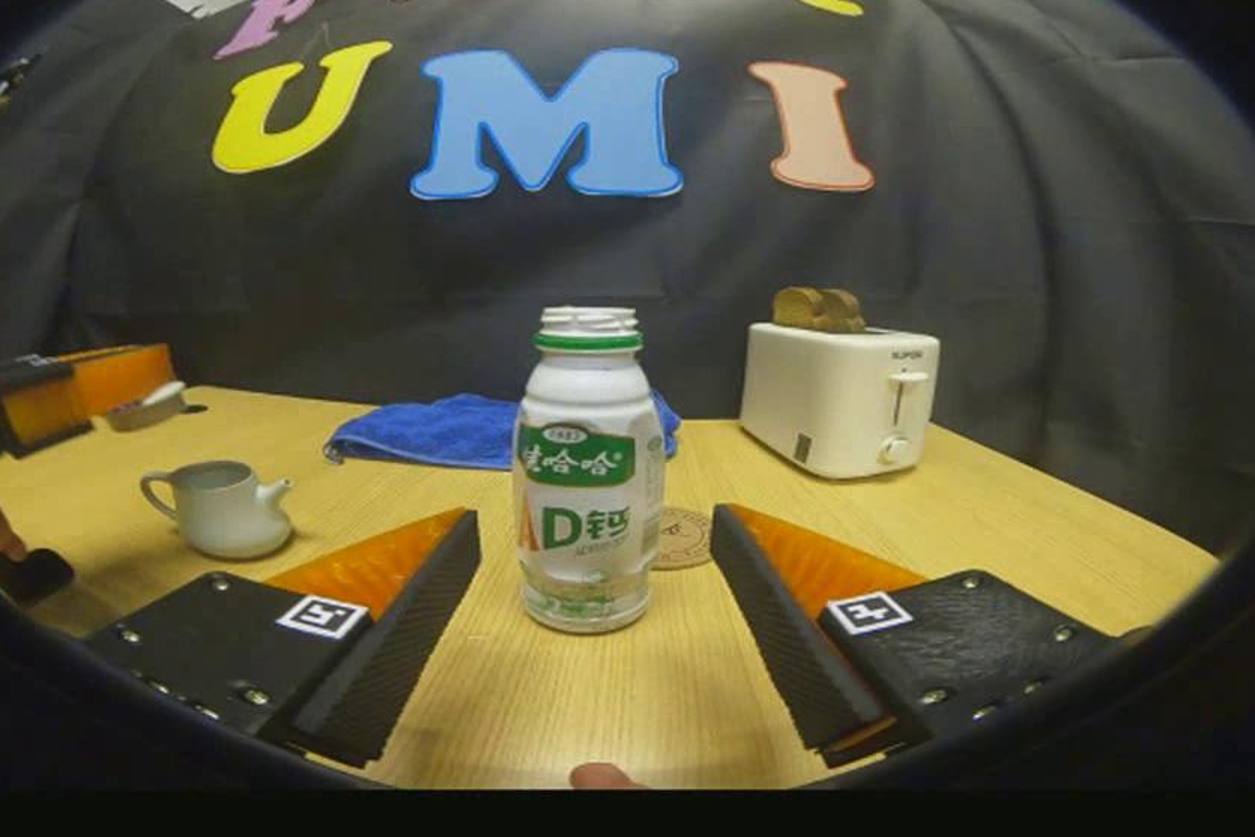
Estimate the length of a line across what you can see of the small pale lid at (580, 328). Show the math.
Actual size ≈ 3.6 cm
Edges: (541, 328), (636, 328)
Size in the image = 636 - 541 = 95 px
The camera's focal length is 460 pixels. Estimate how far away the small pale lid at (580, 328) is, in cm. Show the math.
Depth = focal length × actual size / size in the image = 460 × 3.6 / 95 = 17.4 cm
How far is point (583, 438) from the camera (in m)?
0.164
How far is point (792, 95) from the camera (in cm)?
47.6
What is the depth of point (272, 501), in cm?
22.9
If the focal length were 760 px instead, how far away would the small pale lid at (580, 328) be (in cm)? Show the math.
Depth = focal length × actual size / size in the image = 760 × 3.6 / 95 = 28.8 cm
